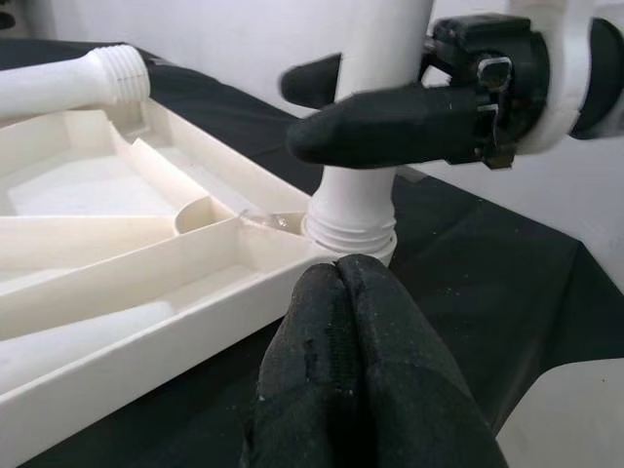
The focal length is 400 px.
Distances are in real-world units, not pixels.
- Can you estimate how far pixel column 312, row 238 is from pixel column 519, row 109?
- about 12.9 centimeters
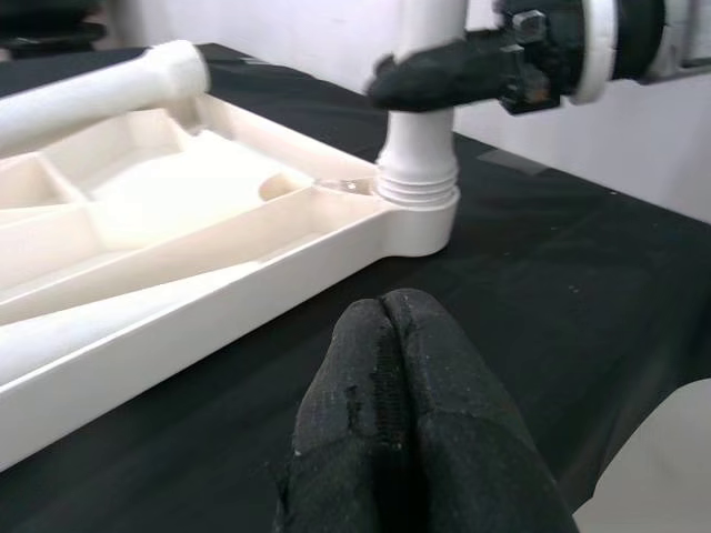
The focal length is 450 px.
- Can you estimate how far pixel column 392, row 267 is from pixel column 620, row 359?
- about 14.4 centimeters
